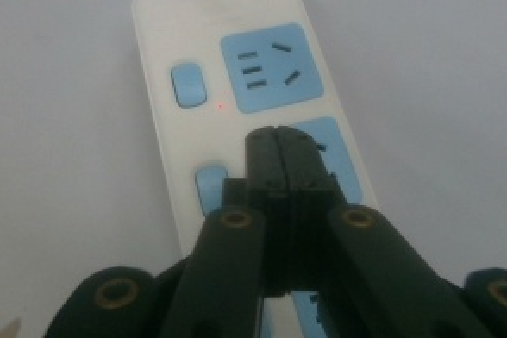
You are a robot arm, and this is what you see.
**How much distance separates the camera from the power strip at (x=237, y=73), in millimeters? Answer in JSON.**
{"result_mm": 145}

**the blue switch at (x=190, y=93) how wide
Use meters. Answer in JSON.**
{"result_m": 0.01}

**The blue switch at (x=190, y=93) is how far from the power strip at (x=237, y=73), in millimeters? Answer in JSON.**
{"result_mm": 20}

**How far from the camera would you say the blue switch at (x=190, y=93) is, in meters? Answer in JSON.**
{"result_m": 0.14}

